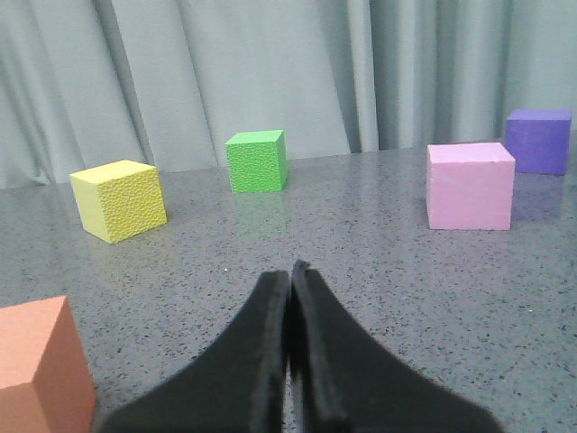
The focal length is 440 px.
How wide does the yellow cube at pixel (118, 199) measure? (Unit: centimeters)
8.6 cm.
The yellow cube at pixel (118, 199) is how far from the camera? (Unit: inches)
16.2 in.
